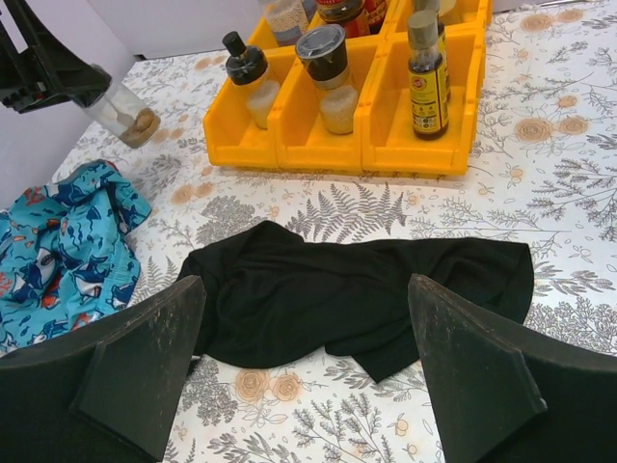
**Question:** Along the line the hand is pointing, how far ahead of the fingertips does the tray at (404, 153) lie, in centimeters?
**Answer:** 27.2 cm

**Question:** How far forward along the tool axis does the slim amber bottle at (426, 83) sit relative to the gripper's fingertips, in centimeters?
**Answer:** 31.3 cm

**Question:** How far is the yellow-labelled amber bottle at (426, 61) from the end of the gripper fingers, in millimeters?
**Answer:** 343 mm

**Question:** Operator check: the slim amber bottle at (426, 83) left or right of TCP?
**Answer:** right

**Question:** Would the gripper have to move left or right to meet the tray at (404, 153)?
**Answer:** right

